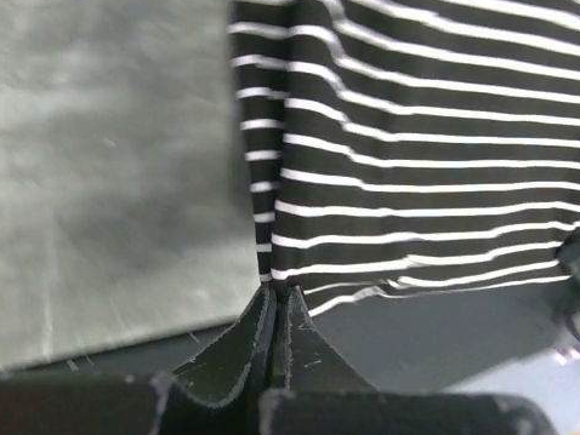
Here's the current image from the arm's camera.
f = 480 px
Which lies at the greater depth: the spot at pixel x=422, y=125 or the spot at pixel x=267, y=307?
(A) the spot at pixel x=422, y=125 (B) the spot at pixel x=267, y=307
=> (A)
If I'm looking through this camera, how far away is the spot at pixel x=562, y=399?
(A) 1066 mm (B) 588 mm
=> (B)
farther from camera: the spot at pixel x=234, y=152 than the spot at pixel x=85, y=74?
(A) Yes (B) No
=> (A)
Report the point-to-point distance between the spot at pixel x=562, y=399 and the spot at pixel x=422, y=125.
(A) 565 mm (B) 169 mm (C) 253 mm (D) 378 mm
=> (A)
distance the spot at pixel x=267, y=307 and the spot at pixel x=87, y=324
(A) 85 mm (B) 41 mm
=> (A)
